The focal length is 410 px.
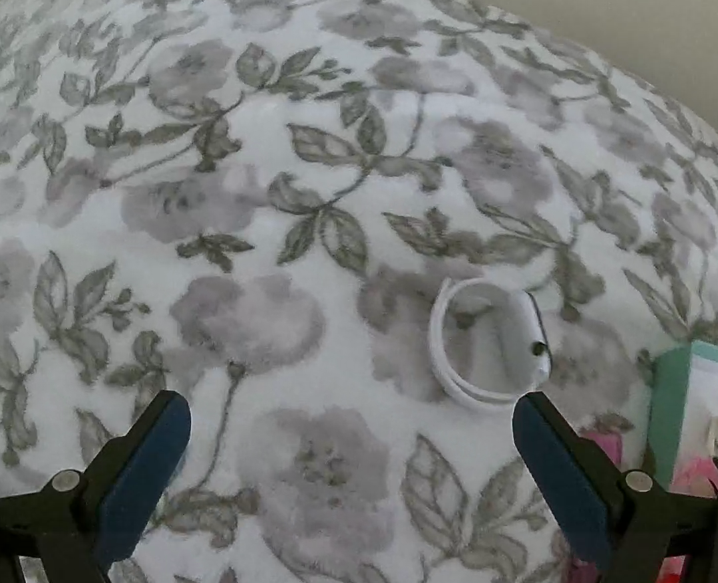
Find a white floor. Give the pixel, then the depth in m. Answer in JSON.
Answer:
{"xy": [603, 370], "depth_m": 0.177}

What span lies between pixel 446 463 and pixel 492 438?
23 millimetres

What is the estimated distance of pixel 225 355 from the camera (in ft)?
0.553

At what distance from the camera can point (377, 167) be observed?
206 millimetres

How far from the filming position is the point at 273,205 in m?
0.194

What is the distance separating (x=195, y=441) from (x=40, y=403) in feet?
0.285

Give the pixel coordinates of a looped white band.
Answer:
[487,347]

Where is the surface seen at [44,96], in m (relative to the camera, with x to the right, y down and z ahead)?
(-0.244, -0.151, 0.220)

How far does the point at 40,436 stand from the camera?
14.4 cm

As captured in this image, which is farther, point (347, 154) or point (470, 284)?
point (347, 154)

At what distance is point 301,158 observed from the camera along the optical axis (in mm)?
205

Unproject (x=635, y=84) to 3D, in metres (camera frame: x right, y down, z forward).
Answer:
(0.246, -0.180, 0.265)

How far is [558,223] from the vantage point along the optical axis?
202mm

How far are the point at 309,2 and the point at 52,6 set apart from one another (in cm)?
31.8

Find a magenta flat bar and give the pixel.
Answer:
(613, 445)

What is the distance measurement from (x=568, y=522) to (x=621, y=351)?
0.143 metres

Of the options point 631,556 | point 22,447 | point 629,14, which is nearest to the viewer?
point 631,556

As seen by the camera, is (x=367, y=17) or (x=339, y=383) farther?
(x=367, y=17)

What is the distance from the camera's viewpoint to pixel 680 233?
0.668 feet

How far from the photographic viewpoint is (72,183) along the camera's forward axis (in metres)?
0.193
